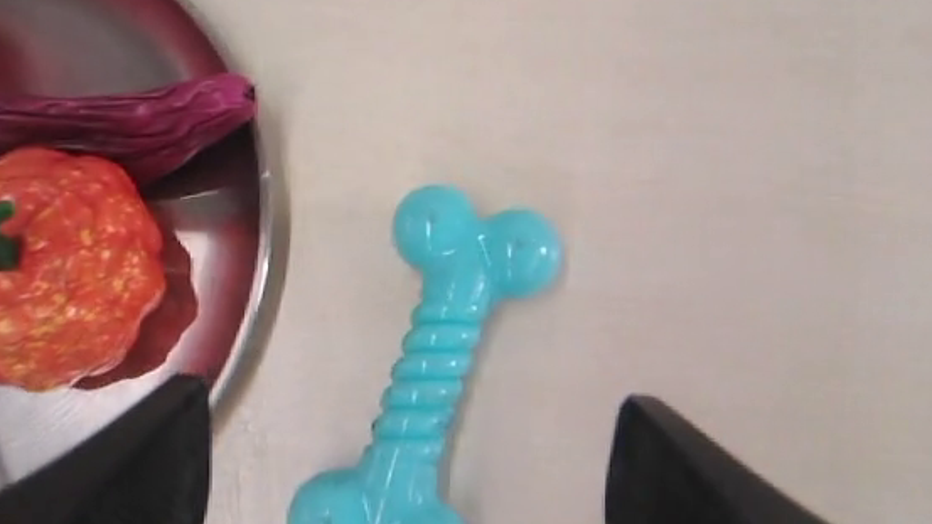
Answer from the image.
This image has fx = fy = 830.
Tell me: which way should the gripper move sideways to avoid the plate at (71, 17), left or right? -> Right
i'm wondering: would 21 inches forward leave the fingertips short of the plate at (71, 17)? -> Nope
